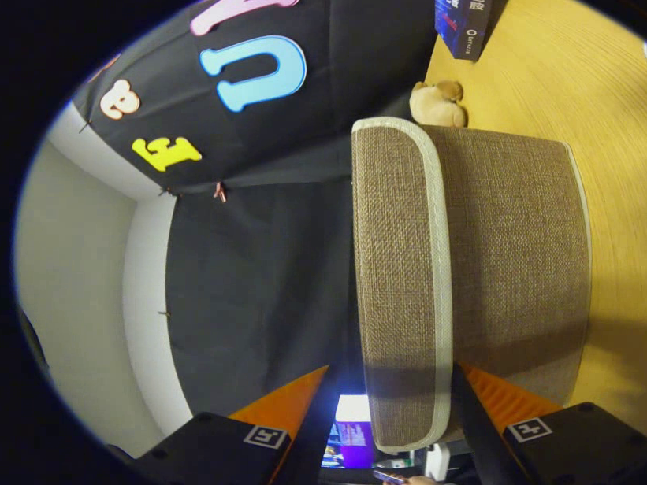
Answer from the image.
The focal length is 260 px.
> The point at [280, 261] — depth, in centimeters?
About 107.4 cm.
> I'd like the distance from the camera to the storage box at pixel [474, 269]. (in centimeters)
About 12.1 cm.
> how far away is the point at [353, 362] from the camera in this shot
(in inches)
About 34.9 in.
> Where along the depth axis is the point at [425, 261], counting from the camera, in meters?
About 0.116 m.
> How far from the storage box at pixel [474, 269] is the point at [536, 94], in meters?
About 0.226 m.
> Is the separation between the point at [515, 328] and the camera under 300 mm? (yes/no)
Yes.
